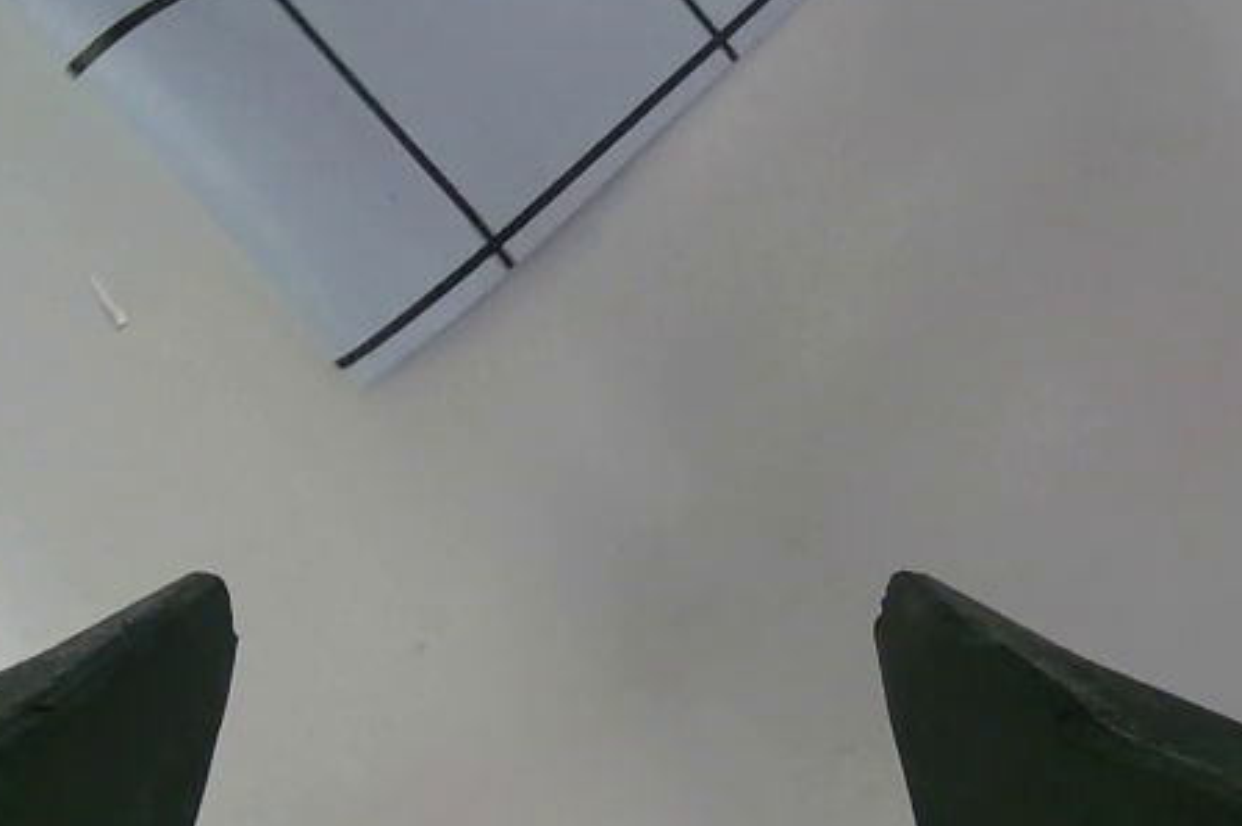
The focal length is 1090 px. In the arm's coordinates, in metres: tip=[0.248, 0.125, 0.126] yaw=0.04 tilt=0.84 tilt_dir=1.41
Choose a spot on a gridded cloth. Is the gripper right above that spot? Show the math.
Gridded cloth: at (395, 29)
Going straight down, the gripper lands at: (443, 502)
Offset right in the picture ≈ -0.012 m
Offset up in the picture ≈ 0.113 m
Picture right, in the arm's axes = (cos(yaw), sin(yaw)) = (cos(0.04), sin(0.04)) = (0.999, 0.040)
Picture up, in the arm's axes = (-sin(yaw), cos(yaw)) = (-0.040, 0.999)
Move = offset right · picture right + offset up · picture up = -0.012 · (0.999, 0.040) + 0.113 · (-0.040, 0.999) = (-0.017, 0.112) m
Target = tip + move = (0.248, 0.125) + (-0.017, 0.112) = (0.231, 0.237) m
Distance to move = √((-0.017)² + 0.112²) = 0.113 m
Lined up (within 0.02 m)? 0.113 ≥ 0.02, so no
